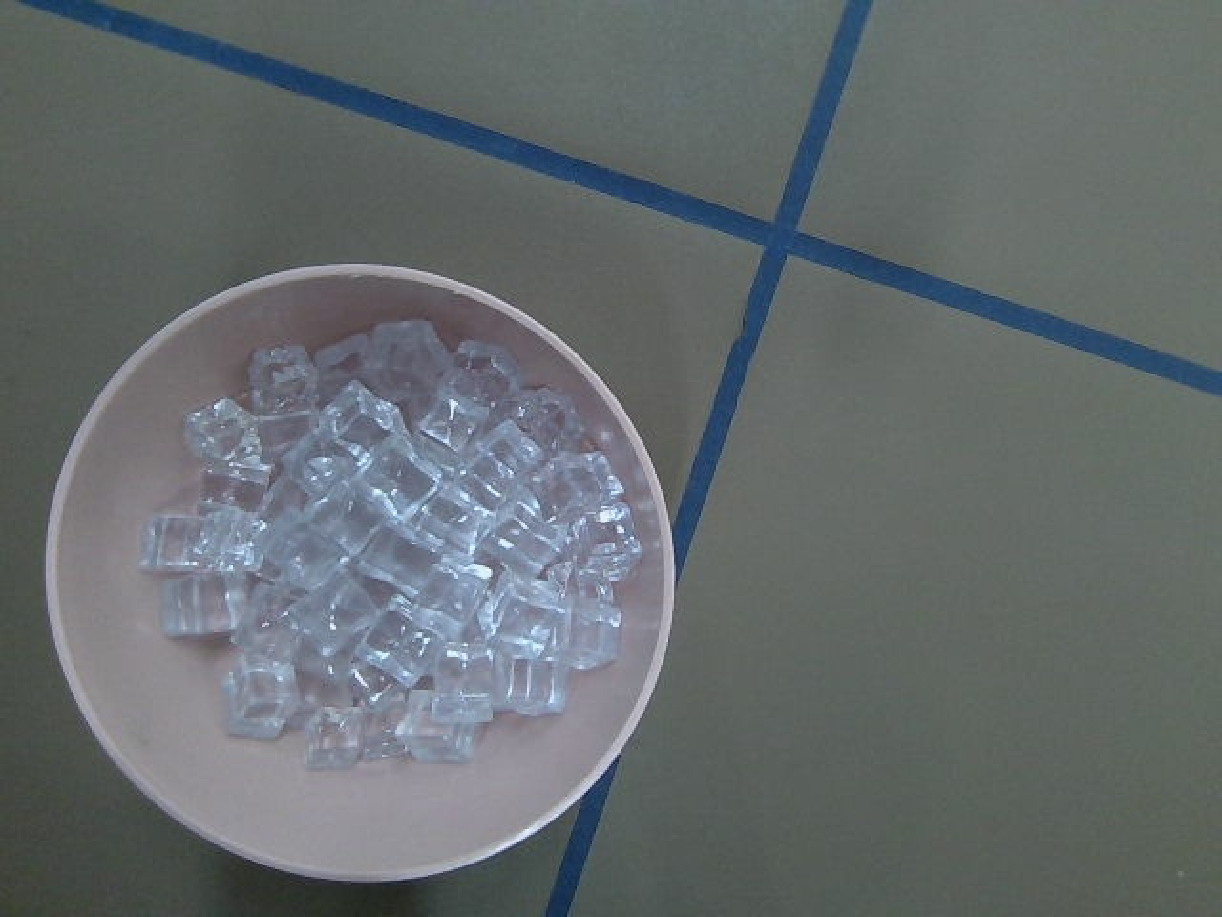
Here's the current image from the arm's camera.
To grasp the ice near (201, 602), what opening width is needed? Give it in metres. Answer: 0.03 m
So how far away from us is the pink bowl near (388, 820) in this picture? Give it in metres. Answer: 0.32 m
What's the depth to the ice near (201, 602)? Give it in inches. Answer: 13 in
